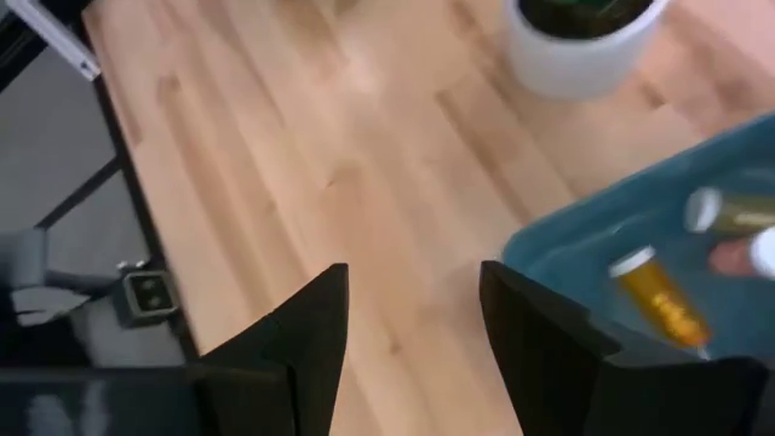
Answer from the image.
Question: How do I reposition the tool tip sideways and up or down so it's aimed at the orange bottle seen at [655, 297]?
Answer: right: 161 mm, down: 81 mm

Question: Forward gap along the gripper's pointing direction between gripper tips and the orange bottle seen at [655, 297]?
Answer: 120 mm

